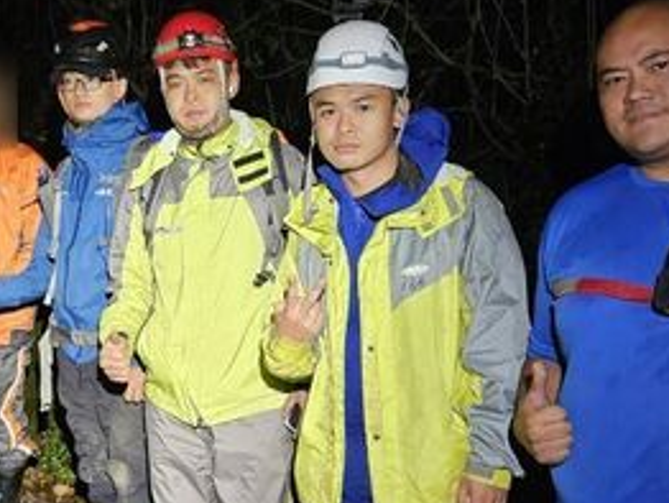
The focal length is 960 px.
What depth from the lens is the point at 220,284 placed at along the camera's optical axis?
3.22 m

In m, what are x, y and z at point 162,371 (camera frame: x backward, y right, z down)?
(-3.31, -0.61, 0.42)

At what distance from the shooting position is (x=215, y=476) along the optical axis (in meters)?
3.27

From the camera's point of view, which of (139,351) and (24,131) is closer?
(139,351)

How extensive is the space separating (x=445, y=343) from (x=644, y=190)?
0.66 metres

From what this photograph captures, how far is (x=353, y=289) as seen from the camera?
9.18 ft

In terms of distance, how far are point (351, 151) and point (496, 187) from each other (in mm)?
3365

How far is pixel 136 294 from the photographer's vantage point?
3.49m

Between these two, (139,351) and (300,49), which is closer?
(139,351)

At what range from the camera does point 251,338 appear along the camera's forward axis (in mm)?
3208

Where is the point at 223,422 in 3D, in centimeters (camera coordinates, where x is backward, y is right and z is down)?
(-320, -38, 58)

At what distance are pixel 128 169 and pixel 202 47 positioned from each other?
603 millimetres

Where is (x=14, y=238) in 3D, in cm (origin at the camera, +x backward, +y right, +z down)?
(-446, -153, -6)

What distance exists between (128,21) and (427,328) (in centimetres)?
556

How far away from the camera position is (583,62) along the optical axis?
17.7ft

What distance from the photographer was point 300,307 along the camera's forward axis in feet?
9.25

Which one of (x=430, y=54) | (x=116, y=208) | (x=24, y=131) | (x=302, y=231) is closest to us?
(x=302, y=231)

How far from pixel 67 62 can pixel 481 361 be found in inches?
87.8

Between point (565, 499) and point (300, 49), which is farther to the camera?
point (300, 49)

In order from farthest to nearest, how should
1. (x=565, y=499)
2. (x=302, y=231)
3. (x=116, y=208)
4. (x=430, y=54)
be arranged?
(x=430, y=54), (x=116, y=208), (x=302, y=231), (x=565, y=499)

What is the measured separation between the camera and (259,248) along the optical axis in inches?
127

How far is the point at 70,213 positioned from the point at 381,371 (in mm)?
1846

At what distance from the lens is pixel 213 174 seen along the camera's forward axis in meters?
3.29
